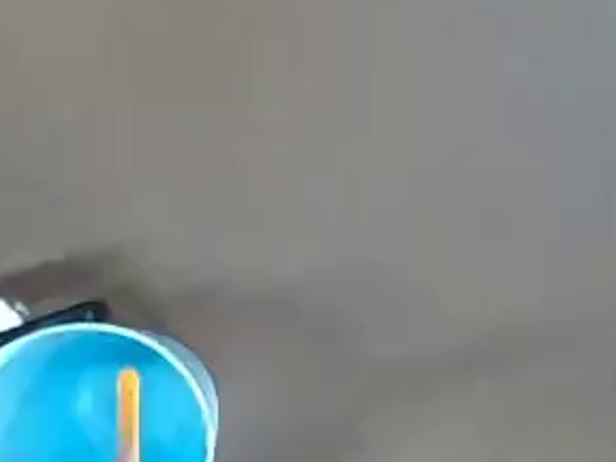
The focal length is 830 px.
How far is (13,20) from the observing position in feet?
1.054

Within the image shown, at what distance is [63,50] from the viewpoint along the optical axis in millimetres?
319

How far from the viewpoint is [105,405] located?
283 mm

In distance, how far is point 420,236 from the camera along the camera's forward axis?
306 mm

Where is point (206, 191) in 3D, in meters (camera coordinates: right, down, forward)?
(-0.039, -0.015, 0.313)

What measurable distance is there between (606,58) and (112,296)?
195mm

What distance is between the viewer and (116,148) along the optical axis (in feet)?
1.037

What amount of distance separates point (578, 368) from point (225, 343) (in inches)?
4.82

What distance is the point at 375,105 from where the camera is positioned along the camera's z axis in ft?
1.012

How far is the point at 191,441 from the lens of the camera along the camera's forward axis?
23.2 cm

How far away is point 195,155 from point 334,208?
56mm

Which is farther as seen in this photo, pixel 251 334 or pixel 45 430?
pixel 251 334

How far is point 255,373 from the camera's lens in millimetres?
309

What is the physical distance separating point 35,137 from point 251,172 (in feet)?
0.290

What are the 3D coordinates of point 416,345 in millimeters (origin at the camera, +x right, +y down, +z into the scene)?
(37, 41, 305)

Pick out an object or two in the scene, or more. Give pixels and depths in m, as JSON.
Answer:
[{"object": "orange handle", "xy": [122, 445], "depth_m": 0.159}]

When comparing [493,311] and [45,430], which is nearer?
[45,430]
